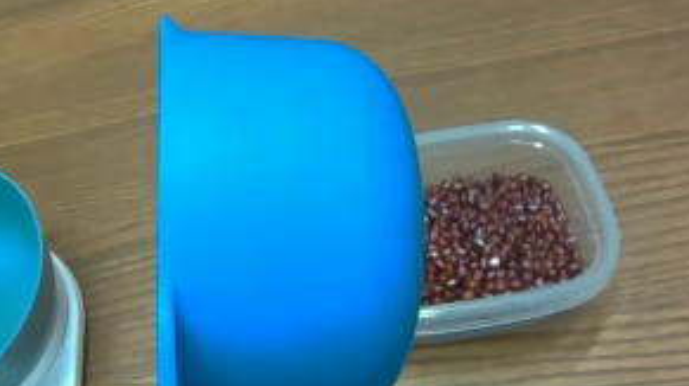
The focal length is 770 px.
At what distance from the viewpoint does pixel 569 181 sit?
45.2 centimetres

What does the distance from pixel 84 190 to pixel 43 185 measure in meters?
0.034

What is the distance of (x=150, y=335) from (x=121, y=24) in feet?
0.964

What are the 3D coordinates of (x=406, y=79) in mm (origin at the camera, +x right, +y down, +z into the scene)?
(42, -82, 586)

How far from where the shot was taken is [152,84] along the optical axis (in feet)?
1.969

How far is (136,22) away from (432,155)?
31.0cm

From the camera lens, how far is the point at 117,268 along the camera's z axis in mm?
505

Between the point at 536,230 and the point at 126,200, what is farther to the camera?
the point at 126,200

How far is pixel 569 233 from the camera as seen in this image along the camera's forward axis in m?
0.452

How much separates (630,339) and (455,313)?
0.122 m

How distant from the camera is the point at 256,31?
625mm

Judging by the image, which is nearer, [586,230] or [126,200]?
[586,230]

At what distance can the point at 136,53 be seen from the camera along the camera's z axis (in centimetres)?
62.1

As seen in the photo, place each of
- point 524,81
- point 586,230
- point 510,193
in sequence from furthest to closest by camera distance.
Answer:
point 524,81
point 510,193
point 586,230

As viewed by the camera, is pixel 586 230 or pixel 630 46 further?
pixel 630 46

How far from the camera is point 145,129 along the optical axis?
0.574 meters

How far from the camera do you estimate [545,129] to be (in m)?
0.459

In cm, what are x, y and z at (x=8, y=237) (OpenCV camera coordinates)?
(-21.1, 2.8, 45.5)

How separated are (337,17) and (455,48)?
9.6cm

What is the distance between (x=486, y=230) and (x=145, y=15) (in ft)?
1.175

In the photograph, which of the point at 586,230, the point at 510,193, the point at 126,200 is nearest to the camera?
the point at 586,230

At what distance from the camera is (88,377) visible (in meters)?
0.460

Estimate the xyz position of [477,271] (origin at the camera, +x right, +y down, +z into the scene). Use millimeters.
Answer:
(69, 43, 435)
